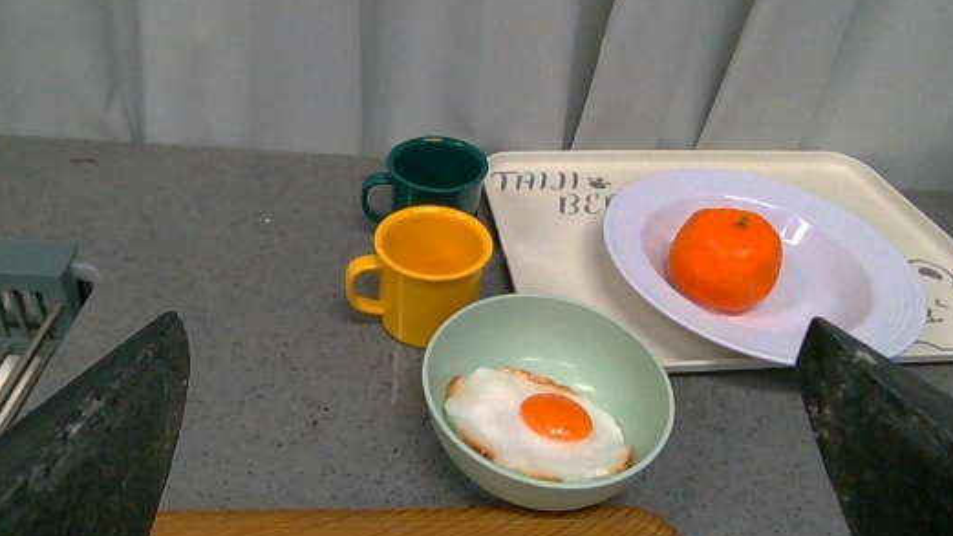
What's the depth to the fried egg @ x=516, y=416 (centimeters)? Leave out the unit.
41.7
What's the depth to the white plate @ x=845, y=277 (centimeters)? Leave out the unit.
56.3
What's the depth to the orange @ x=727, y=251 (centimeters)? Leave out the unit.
50.1
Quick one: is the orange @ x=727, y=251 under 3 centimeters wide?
nope
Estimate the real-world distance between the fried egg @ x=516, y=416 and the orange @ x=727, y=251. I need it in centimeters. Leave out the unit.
19.8
